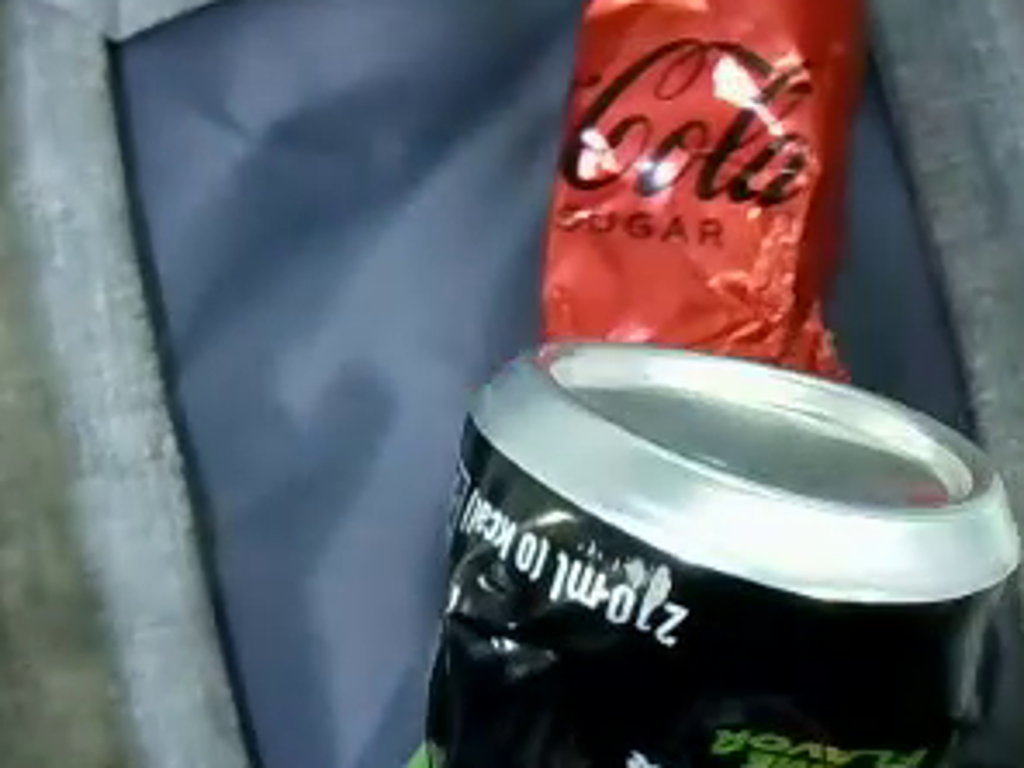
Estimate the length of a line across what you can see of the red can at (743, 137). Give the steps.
True size ≈ 4.9 cm
Endpoints: (566, 116), (844, 149)
Apparent size = √((844 − 566)² + (149 − 116)²) = 280 px
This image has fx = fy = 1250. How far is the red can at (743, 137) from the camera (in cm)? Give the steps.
Depth = focal length × true size / apparent size = 1250 × 4.9 / 280 = 21.9 cm
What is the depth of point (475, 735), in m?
0.117
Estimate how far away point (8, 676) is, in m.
0.215
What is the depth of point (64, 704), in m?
0.231
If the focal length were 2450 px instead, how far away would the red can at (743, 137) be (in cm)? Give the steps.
Depth = focal length × true size / apparent size = 2450 × 4.9 / 280 = 42.9 cm
